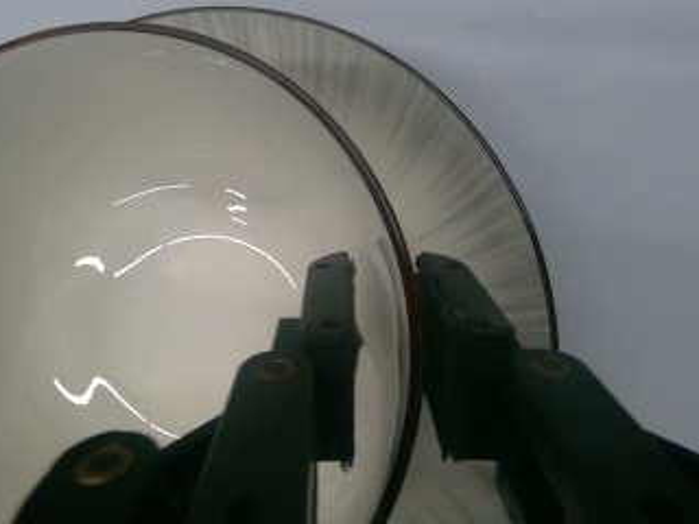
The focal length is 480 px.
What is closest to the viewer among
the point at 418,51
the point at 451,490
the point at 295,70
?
the point at 451,490

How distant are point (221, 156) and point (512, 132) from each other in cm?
8.6

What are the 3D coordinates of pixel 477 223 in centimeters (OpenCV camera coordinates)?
(3.2, -1.0, 11.9)

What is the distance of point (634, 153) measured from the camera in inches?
5.40

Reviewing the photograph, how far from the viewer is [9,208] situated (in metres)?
0.12

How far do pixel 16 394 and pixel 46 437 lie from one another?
1.6cm

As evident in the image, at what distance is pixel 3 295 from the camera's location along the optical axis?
0.436ft

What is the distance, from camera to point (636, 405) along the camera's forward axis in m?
0.13

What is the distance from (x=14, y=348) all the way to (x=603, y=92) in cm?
18.9

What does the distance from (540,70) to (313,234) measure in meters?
0.09

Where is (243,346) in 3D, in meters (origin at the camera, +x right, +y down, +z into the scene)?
(-0.032, 0.025, 0.143)

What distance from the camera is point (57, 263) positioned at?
0.14 meters

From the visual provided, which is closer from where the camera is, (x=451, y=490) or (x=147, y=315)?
(x=451, y=490)

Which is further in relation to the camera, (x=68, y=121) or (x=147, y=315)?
(x=147, y=315)

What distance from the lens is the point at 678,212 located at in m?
0.13

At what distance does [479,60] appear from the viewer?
146 millimetres

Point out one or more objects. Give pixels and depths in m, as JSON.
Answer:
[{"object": "plate", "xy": [475, 186], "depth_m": 0.118}, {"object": "bowl", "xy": [132, 271], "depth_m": 0.147}]

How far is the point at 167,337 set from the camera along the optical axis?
0.15 meters
